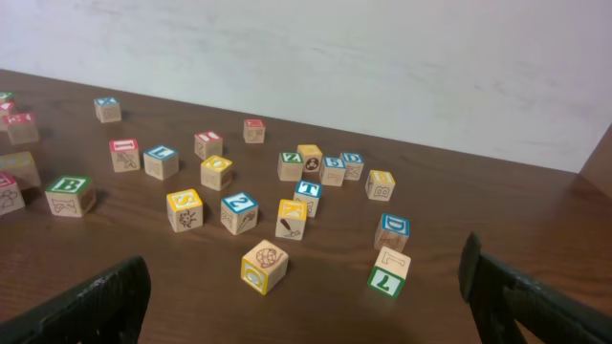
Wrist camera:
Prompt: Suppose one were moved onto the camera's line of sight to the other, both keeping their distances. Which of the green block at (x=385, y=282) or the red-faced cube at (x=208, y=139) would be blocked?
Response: the red-faced cube

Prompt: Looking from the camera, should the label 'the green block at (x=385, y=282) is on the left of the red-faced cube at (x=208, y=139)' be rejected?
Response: yes

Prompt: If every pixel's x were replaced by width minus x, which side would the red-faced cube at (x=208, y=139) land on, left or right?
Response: right

